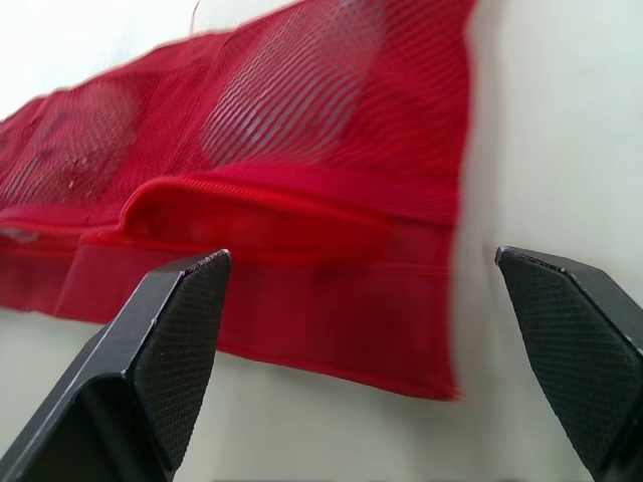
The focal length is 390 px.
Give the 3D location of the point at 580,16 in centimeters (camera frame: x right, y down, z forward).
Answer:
(8.1, -6.9, 12.1)

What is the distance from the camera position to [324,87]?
0.134 meters

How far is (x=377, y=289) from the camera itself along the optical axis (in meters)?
0.102

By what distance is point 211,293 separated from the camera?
0.283ft

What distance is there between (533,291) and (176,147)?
14.3 cm

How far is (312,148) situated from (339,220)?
31 millimetres

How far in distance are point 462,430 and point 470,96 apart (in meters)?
0.099

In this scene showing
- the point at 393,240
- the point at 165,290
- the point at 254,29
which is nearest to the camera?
the point at 165,290

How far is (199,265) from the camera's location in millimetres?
80

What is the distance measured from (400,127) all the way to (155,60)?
161mm

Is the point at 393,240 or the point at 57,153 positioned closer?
the point at 393,240

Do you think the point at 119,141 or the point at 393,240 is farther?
the point at 119,141

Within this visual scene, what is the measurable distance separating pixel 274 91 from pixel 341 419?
109mm

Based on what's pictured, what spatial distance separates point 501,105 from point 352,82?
4.8 centimetres

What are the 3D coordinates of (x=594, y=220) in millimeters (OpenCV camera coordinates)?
(70, -5, 98)

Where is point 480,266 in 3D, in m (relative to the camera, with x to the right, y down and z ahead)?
(0.044, 0.008, 0.108)

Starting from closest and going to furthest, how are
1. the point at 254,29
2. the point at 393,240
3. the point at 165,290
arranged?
the point at 165,290
the point at 393,240
the point at 254,29

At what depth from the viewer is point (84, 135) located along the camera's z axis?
0.198 metres

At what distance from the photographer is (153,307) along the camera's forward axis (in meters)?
0.065

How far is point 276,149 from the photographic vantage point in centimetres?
12.9

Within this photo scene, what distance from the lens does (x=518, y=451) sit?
85 millimetres

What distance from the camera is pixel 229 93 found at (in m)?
0.142

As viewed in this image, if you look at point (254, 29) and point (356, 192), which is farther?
point (254, 29)
